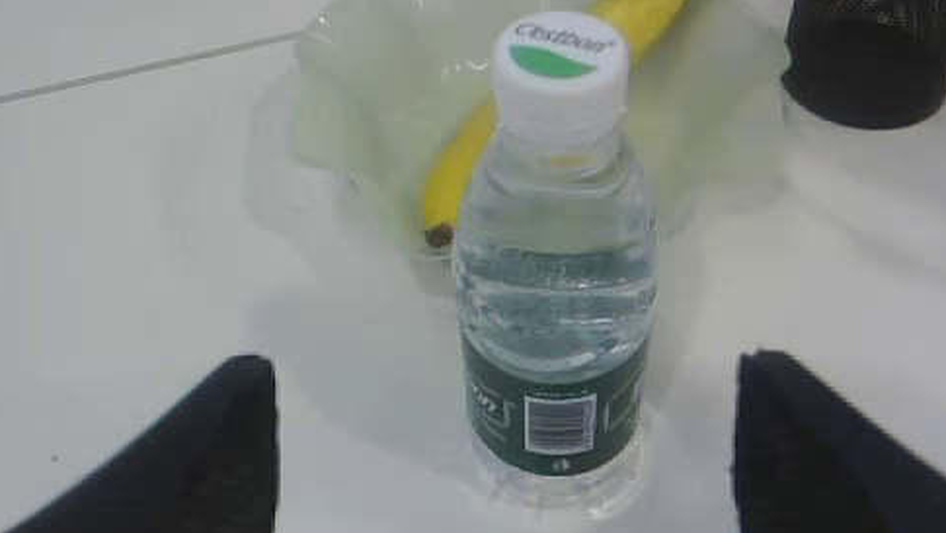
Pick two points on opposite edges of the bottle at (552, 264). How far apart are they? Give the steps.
Physical size ~ 5.6 cm
Endpoints: (453, 264), (656, 264)
Apparent size = 656 - 453 = 203 px
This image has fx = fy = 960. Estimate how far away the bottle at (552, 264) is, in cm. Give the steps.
Depth = focal length * physical size / apparent size = 960 * 5.6 / 203 = 26.5 cm
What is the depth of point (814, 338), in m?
0.373
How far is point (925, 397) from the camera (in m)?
0.353
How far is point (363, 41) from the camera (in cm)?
45.1
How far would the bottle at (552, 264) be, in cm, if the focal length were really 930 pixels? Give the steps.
Depth = focal length * physical size / apparent size = 930 * 5.6 / 203 = 25.7 cm
